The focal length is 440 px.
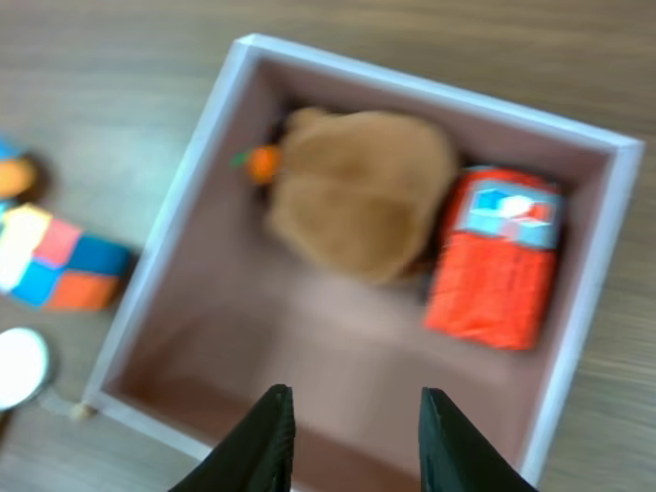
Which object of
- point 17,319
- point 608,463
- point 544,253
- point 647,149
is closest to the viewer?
point 544,253

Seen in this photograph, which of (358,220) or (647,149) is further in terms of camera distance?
(647,149)

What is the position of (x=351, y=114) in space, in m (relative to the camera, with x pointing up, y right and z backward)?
(0.073, 0.014, -0.245)

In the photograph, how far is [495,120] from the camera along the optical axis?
0.208 m

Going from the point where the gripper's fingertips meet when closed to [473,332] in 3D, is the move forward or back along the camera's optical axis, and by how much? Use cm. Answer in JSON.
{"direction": "forward", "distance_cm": 11.0}

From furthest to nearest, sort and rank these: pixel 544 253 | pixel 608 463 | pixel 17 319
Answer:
pixel 17 319, pixel 608 463, pixel 544 253

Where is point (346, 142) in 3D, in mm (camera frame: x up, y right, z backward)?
(52, 10, -223)

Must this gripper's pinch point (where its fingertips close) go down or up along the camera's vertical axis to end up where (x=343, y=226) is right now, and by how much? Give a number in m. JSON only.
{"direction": "up", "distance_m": 0.044}

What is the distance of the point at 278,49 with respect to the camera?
0.220m

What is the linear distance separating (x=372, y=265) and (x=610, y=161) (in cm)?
12.2

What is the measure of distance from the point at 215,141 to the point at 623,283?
9.72 inches

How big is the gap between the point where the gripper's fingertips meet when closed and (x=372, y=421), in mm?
190

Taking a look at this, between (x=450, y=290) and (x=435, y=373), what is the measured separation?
0.266 feet

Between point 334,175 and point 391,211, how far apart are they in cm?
3.5

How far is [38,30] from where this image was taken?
14.80 inches

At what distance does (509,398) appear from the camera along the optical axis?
254mm

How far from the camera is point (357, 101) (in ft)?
0.763

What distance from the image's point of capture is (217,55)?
0.338 metres

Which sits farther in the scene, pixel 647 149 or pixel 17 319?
pixel 17 319

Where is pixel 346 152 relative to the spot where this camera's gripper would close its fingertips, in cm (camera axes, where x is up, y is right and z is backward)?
(8.1, 0.4, -12.6)

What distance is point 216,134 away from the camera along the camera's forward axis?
225mm

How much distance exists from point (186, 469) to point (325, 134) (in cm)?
22.7

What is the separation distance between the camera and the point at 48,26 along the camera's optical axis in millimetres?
375

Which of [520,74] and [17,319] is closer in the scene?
[520,74]

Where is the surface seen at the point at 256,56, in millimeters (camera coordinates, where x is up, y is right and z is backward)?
(97, -36, -229)

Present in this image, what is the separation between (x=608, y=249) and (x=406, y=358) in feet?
0.460

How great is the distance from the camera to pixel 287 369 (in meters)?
0.285
